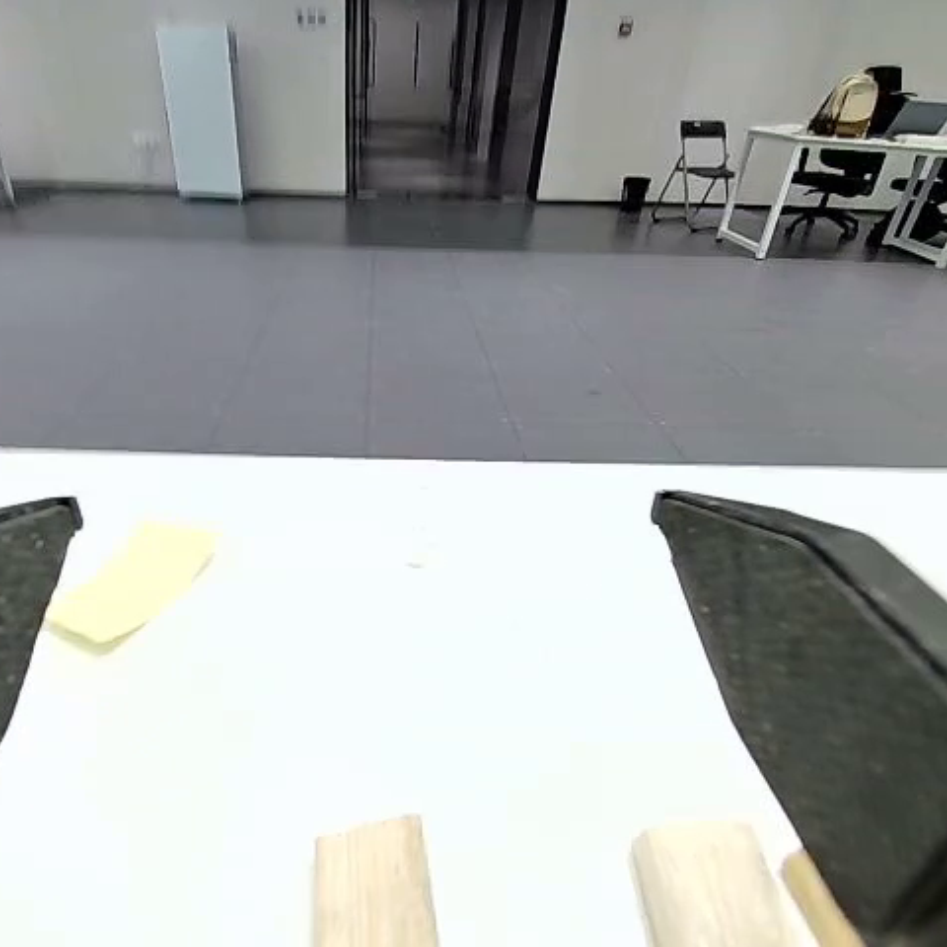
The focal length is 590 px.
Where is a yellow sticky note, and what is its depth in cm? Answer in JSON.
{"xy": [164, 557], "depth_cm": 33.1}
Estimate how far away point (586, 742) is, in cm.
24.0
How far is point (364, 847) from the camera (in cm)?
20.5
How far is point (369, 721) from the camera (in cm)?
24.8
